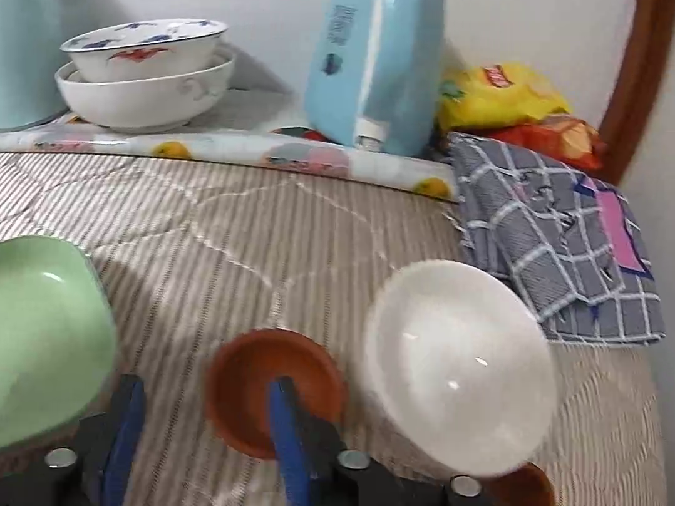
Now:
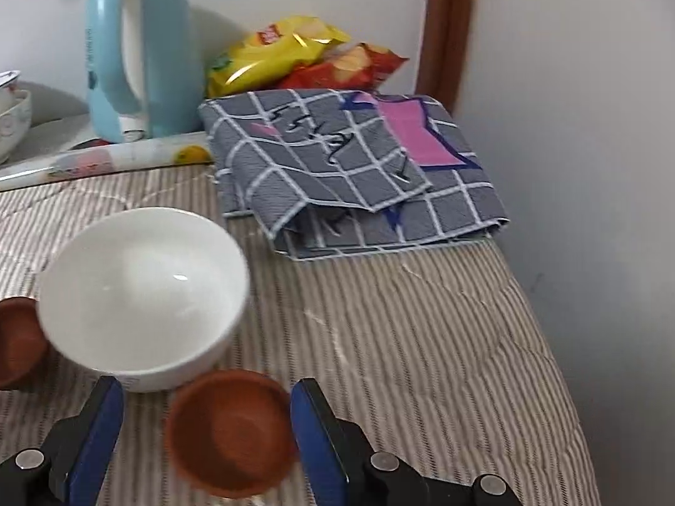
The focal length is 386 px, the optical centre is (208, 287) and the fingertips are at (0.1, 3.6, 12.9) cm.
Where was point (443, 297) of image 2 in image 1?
[613, 396]
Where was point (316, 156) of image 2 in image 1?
[553, 233]
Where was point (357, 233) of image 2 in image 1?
[572, 321]
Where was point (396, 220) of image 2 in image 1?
[595, 315]
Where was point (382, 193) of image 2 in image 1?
[595, 287]
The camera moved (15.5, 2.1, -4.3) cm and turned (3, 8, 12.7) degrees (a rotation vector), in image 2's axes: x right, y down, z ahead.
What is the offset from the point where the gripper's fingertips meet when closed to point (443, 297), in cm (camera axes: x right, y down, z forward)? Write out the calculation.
Same point in image 1: (613, 396)
Lens distortion: too large to triangulate
Estimated depth ≈ 26.6 cm
Right of the camera ≈ 18.8 cm
Down from the camera ≈ 0.8 cm
Offset = (right, down, depth) - fingertips = (18.8, 0.8, 26.6) - (0.1, 3.6, 12.9) = (18.7, -2.8, 13.7) cm
Between the fingers? no
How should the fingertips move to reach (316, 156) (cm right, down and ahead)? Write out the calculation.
Same point in image 1: (553, 233)
Lens distortion: too large to triangulate
Estimated depth ≈ 31.8 cm
Right of the camera ≈ 9.6 cm
Down from the camera ≈ -11.6 cm
Offset = (right, down, depth) - fingertips = (9.6, -11.6, 31.8) - (0.1, 3.6, 12.9) = (9.5, -15.2, 18.9) cm
Between the fingers? no
